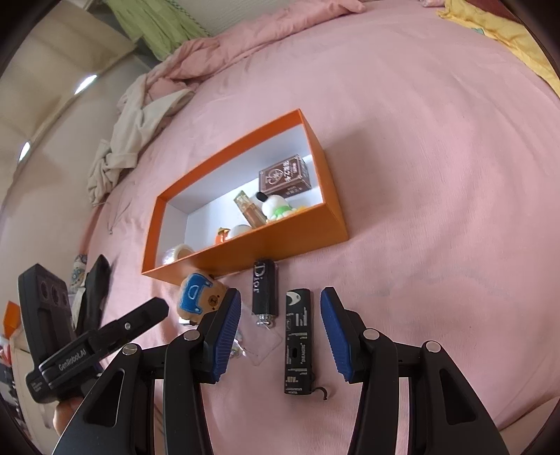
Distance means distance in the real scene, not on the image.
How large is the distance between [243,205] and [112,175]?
92.6 cm

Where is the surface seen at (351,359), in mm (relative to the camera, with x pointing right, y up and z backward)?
(26, -43, -65)

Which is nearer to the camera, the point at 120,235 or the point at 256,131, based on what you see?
the point at 256,131

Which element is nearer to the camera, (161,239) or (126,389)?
(126,389)

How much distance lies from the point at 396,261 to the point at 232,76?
2.632 ft

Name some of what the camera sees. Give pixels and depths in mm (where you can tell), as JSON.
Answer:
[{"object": "orange box", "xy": [265, 245], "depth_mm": 180}, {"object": "clear plastic square", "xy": [263, 344]}, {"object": "crumpled cream garment", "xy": [129, 139], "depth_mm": 696}, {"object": "slim black box", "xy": [298, 343], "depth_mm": 156}, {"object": "small dark hook", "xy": [323, 393], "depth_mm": 138}]

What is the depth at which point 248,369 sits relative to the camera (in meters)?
0.18

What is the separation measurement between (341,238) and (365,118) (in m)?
0.16

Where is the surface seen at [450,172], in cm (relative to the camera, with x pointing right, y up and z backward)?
(15.7, 6.1, -14.5)

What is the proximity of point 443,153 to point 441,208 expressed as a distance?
0.06 metres

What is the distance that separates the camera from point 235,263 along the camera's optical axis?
8.15 inches

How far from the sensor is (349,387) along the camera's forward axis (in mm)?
131

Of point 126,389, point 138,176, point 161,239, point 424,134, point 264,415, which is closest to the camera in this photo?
point 126,389

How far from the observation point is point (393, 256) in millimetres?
155

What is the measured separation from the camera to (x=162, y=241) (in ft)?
0.93

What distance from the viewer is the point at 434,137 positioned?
16.3 cm

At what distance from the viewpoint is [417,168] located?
0.17 meters

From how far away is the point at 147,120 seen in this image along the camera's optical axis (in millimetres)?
685
